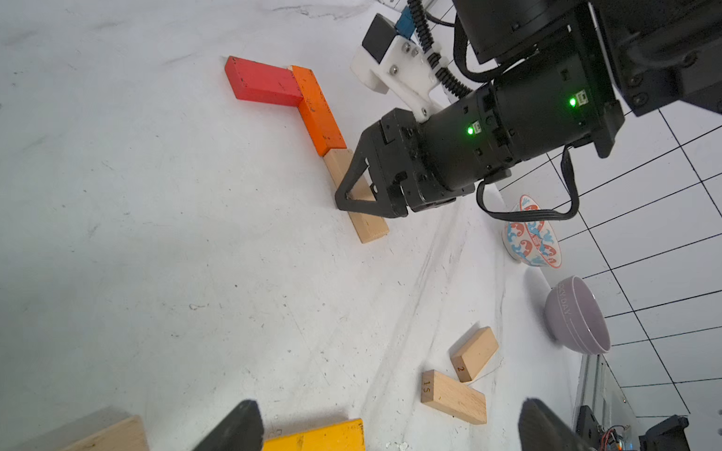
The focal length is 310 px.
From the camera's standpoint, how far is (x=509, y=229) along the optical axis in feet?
1.597

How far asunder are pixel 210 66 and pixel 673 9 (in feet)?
0.973

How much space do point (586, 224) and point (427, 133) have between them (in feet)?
1.650

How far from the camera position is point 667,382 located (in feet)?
1.768

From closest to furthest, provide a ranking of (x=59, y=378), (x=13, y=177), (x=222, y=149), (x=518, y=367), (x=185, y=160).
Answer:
1. (x=59, y=378)
2. (x=13, y=177)
3. (x=185, y=160)
4. (x=222, y=149)
5. (x=518, y=367)

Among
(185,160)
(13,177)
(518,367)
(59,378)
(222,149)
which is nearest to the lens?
(59,378)

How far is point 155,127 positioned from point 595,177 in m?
0.640

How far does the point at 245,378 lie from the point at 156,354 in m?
0.048

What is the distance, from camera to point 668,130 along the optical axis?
0.463 meters

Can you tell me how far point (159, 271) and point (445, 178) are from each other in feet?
0.623

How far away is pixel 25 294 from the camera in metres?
0.151

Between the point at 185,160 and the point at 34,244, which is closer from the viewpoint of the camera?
the point at 34,244

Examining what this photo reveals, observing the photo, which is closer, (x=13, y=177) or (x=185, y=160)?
(x=13, y=177)

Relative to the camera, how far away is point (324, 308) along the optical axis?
24.3 centimetres

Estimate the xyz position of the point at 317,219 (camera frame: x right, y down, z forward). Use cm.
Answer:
(-3.6, -0.4, 27.7)

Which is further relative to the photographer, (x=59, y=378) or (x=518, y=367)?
(x=518, y=367)

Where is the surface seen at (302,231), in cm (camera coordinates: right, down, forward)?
(-4.6, 0.5, 26.0)

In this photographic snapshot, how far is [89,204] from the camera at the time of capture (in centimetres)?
18.0

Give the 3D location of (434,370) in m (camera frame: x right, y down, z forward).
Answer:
(0.066, 0.120, 0.271)

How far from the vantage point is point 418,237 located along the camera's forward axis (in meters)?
0.361

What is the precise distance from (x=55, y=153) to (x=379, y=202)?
18.9 cm

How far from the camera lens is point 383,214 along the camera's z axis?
9.75 inches

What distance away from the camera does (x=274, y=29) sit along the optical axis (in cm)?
34.8
